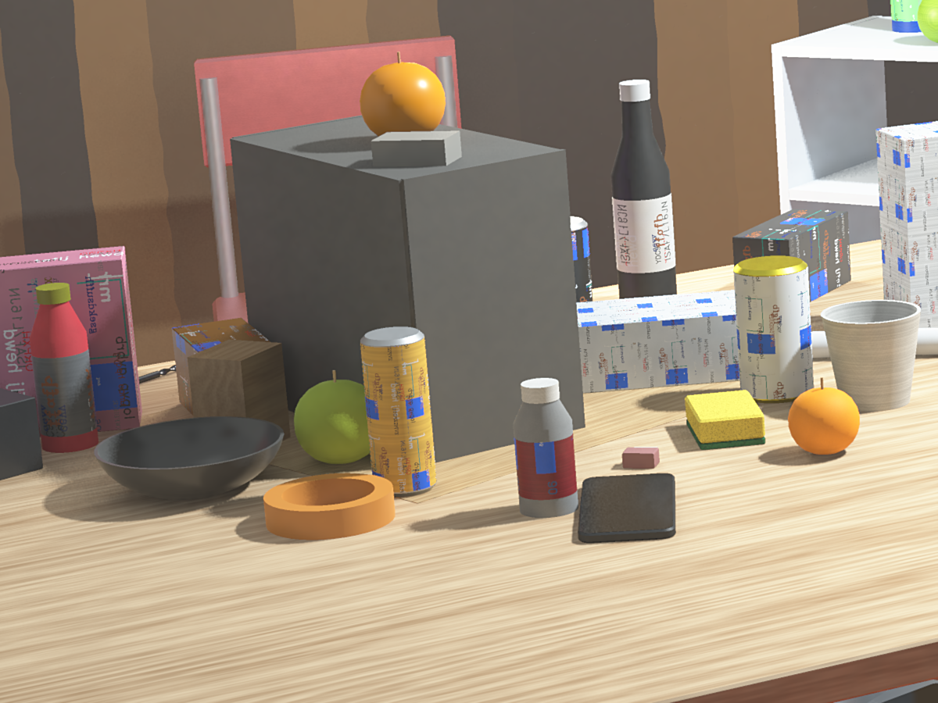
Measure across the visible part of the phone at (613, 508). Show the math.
Real span ~ 7.5 cm
Opposite edges: (580, 510), (674, 505)
Apparent span = sqrt((674 - 580)**2 + (510 - 505)**2) = 94 px
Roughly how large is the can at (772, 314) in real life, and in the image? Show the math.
Real span ~ 13.1 cm
Opposite edges: (769, 256), (778, 402)
Apparent span = sqrt((778 - 769)**2 + (402 - 256)**2) = 146 px
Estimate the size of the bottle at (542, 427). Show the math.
Real span ~ 11.2 cm
Opposite edges: (539, 378), (549, 517)
Apparent span = sqrt((549 - 539)**2 + (517 - 378)**2) = 139 px
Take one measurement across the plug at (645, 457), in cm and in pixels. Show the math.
Real span ~ 3.1 cm
Opposite edges: (622, 457), (659, 457)
Apparent span = 659 - 622 = 37 px
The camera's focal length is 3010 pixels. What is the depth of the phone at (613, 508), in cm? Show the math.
Distance from the camera = focal length * real span / apparent span = 3010 * 7.5 / 94 = 240.2 cm
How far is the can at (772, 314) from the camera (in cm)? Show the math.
Distance from the camera = focal length * real span / apparent span = 3010 * 13.1 / 146 = 270.1 cm
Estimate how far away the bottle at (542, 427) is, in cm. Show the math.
Distance from the camera = focal length * real span / apparent span = 3010 * 11.2 / 139 = 242.5 cm
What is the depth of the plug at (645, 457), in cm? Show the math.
Distance from the camera = focal length * real span / apparent span = 3010 * 3.1 / 37 = 252.2 cm
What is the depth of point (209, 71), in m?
4.833
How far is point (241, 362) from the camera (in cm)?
263.3
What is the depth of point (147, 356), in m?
5.585
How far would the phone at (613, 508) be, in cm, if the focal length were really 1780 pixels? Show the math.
Distance from the camera = focal length * real span / apparent span = 1780 * 7.5 / 94 = 142.0 cm
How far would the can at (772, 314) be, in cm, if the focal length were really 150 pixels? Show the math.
Distance from the camera = focal length * real span / apparent span = 150 * 13.1 / 146 = 13.5 cm
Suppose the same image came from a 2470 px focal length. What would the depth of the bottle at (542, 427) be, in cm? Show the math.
Distance from the camera = focal length * real span / apparent span = 2470 * 11.2 / 139 = 199.0 cm
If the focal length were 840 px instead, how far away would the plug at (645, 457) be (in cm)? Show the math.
Distance from the camera = focal length * real span / apparent span = 840 * 3.1 / 37 = 70.4 cm
